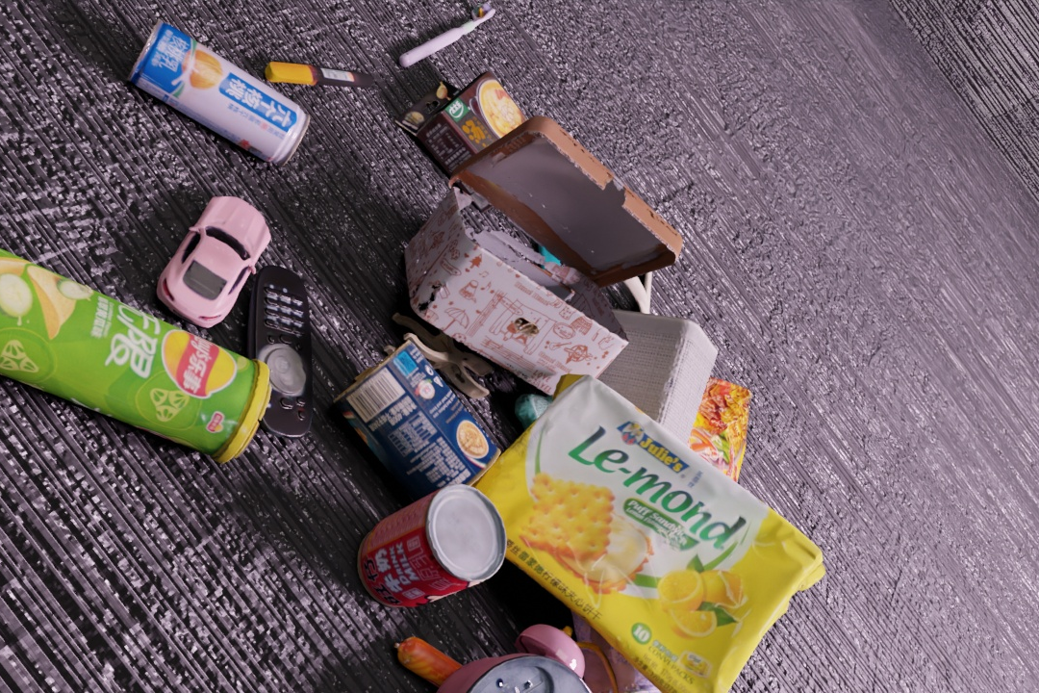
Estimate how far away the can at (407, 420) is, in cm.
65.9
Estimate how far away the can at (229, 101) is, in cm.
70.0
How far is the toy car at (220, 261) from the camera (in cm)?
64.4
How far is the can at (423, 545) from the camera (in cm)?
60.5
